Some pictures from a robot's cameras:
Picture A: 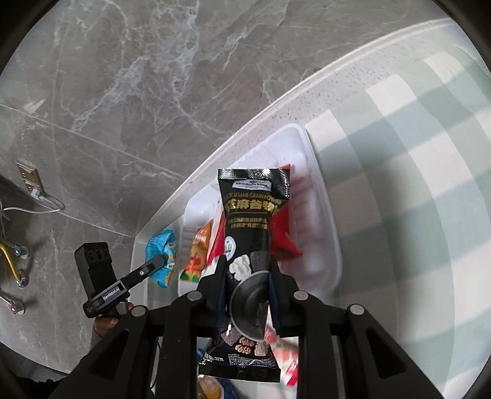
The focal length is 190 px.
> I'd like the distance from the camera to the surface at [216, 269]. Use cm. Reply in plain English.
I'd estimate 10.4 centimetres.
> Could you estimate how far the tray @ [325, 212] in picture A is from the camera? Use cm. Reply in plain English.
15.0 centimetres.
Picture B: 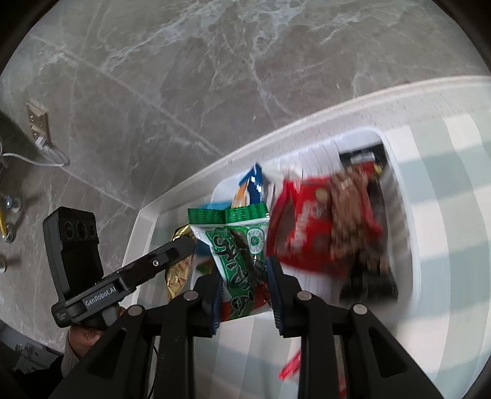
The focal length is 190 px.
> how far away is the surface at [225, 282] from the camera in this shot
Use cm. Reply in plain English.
10.8 centimetres.
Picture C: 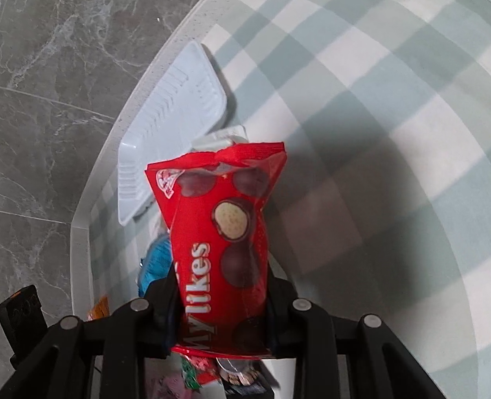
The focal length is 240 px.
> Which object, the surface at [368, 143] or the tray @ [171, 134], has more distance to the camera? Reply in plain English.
The tray @ [171, 134] is farther.
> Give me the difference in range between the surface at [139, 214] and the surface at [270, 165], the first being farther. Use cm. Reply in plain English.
By about 25.2 centimetres.
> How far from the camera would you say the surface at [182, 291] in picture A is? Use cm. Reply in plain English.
I'd say 29.5 centimetres.
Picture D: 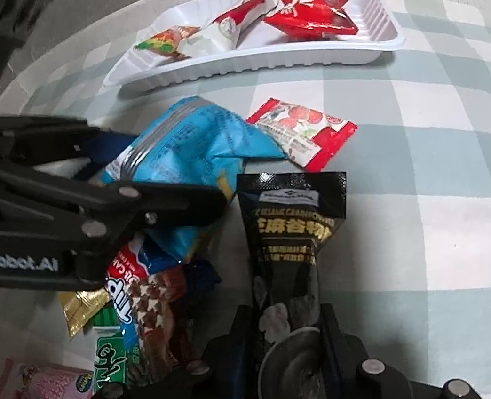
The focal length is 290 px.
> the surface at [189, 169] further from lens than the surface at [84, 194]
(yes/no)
yes
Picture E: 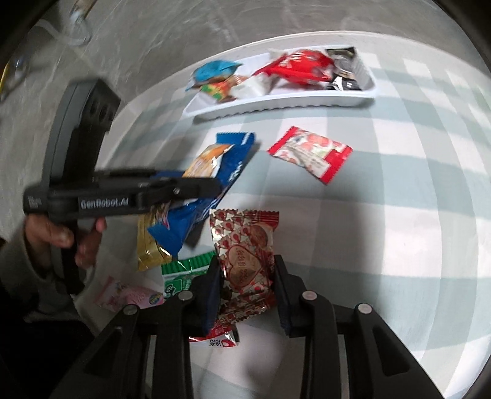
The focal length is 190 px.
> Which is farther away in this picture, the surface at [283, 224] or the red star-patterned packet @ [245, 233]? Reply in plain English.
The surface at [283, 224] sits farther back.
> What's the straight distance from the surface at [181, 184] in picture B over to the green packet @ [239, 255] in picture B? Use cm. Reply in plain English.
roughly 31.7 centimetres
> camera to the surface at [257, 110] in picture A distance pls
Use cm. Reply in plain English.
Close to 22.2 centimetres.
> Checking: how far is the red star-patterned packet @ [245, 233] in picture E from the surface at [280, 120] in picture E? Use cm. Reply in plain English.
Close to 15.8 centimetres.
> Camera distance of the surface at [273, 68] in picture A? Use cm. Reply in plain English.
It's roughly 16.5 centimetres from the lens.
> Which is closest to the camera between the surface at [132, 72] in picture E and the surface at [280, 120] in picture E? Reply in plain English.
The surface at [280, 120] in picture E.
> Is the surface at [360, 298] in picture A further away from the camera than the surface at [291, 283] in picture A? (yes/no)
yes
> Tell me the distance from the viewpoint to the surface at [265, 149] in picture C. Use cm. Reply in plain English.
Roughly 11.8 centimetres.
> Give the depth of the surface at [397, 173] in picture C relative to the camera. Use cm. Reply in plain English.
It's about 13.7 centimetres away.
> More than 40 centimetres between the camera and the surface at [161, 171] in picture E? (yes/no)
no
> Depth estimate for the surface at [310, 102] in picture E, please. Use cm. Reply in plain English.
About 18.5 centimetres.
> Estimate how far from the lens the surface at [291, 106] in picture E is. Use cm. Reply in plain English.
20.1 centimetres.
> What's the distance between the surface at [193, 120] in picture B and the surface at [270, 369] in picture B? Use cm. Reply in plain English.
Just about 33.1 centimetres.
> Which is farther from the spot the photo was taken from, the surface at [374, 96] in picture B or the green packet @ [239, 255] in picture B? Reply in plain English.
The surface at [374, 96] in picture B.
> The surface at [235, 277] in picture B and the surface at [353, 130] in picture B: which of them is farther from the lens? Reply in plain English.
It's the surface at [353, 130] in picture B.
